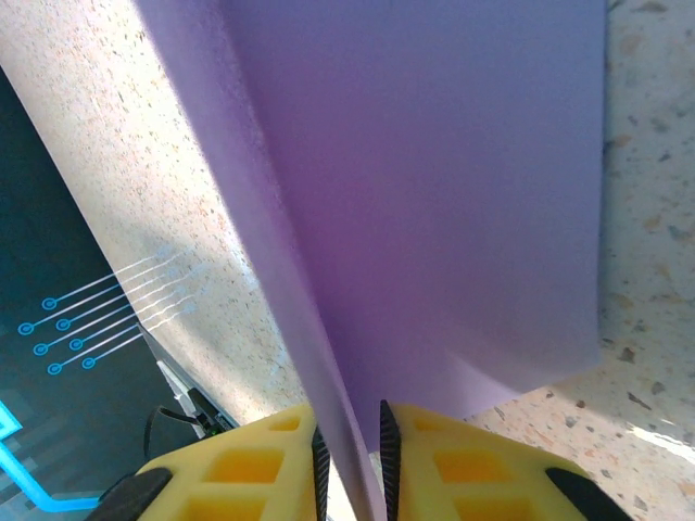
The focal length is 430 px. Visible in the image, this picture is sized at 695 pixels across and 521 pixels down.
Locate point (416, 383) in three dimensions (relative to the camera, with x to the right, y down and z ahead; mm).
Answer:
(16, 28, 99)

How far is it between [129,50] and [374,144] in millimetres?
157

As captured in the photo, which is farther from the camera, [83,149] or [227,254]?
[83,149]

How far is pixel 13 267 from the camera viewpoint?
55.7 centimetres

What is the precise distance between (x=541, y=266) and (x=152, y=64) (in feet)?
0.548

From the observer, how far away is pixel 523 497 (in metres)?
0.056

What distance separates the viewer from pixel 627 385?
78 mm

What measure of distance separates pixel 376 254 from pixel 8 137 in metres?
0.621

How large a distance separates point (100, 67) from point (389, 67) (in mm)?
213

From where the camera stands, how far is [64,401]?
2.075 ft

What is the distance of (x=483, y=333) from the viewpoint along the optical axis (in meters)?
0.088

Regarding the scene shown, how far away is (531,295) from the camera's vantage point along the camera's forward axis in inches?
3.13

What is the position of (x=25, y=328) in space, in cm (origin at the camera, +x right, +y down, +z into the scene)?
(-44.7, 8.8, 58.0)

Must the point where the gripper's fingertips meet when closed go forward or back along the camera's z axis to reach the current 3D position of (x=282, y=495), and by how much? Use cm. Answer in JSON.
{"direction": "back", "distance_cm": 3.7}

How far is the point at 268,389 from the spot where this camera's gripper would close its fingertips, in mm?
186

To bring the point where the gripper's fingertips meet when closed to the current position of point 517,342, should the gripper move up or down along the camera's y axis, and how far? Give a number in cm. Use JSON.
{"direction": "up", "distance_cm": 1.9}

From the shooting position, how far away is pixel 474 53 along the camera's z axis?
6.4 cm

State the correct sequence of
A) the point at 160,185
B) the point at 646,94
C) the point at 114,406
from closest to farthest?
the point at 646,94, the point at 160,185, the point at 114,406

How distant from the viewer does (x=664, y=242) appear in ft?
0.206

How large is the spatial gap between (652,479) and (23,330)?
712 mm

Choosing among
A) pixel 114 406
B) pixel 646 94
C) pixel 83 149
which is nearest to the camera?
pixel 646 94

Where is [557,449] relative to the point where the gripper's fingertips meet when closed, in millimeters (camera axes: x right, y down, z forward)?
(48, 9, 7)

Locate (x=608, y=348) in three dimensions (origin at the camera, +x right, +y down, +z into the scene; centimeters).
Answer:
(4.8, 1.5, 7.8)

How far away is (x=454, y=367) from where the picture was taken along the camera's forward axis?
3.69 inches

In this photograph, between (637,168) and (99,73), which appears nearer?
(637,168)

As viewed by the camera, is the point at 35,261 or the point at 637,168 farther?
the point at 35,261
